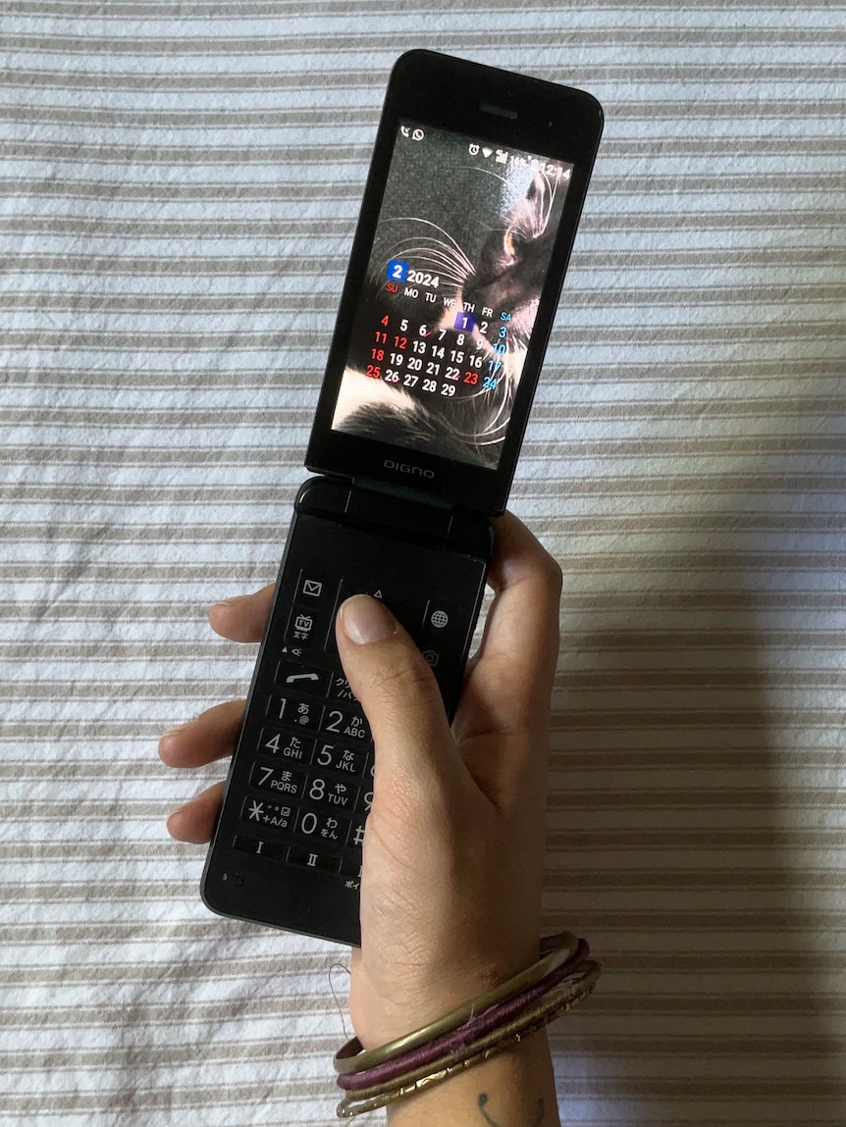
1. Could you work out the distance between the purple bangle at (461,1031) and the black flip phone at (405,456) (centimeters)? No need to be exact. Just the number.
13
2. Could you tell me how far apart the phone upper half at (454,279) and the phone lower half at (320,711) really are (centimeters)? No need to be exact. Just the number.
11
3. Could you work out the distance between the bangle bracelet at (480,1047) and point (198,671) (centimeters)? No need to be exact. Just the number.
13
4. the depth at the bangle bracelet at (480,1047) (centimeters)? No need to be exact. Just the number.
29
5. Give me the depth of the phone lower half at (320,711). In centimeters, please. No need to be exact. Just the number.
32
